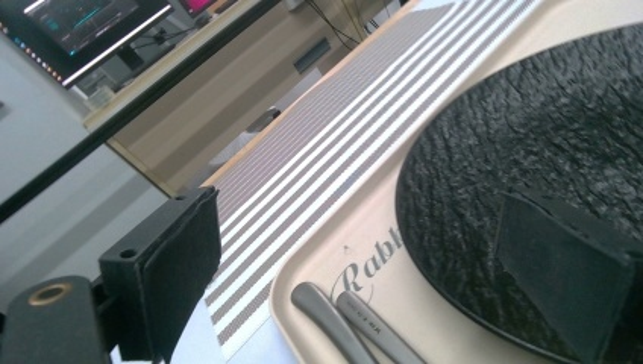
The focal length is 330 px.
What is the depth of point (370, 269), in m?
0.203
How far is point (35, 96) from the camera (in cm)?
106.6
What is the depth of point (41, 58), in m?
1.368
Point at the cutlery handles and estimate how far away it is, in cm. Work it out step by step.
Pixel: (341, 322)
Opposite edges: (326, 334), (344, 318)
Size in pixels = √((344 - 326)² + (334 - 318)²) = 24 px
True size ≈ 1.4 cm
Depth = focal length × true size / size in pixels = 330 × 1.4 / 24 = 19.2 cm
